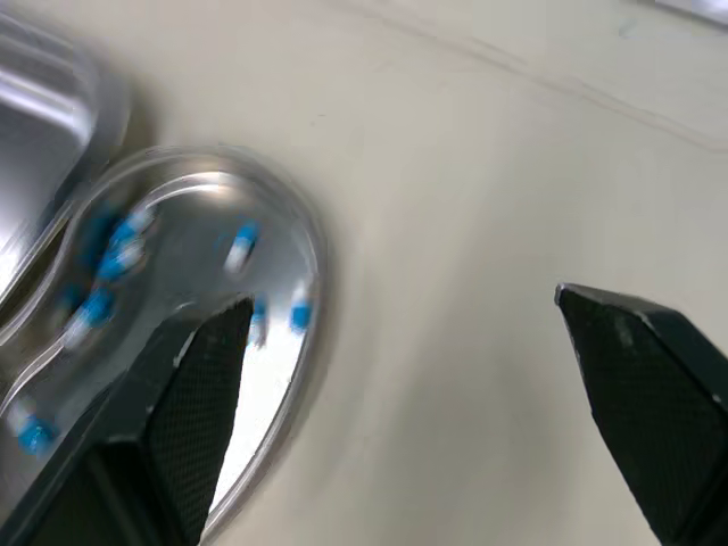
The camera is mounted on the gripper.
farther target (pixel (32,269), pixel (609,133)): pixel (609,133)
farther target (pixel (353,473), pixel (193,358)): pixel (353,473)
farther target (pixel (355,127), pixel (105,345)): pixel (355,127)
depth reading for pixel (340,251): 19.4 centimeters
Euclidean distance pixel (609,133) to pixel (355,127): 13.2 centimeters
